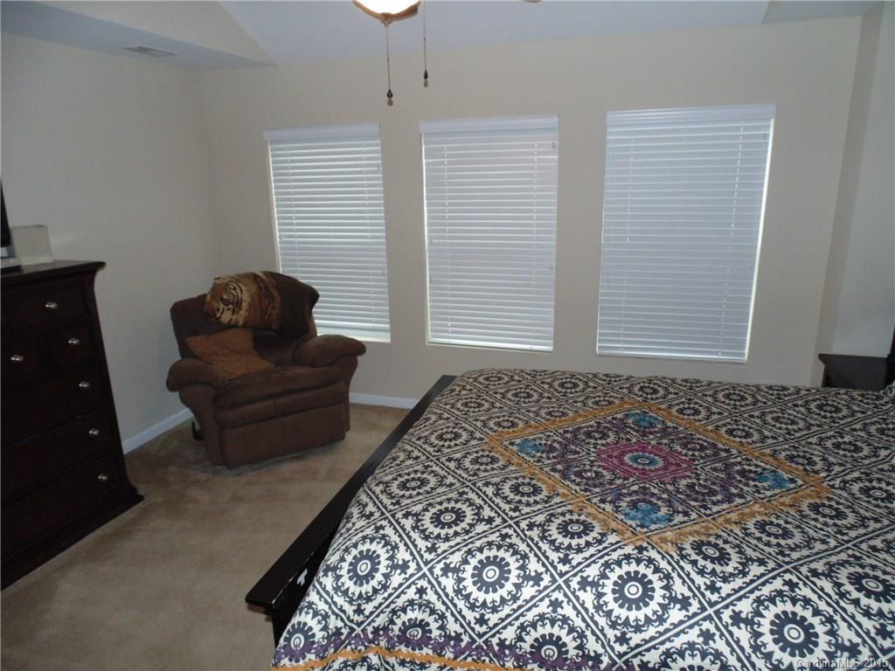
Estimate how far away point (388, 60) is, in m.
1.980
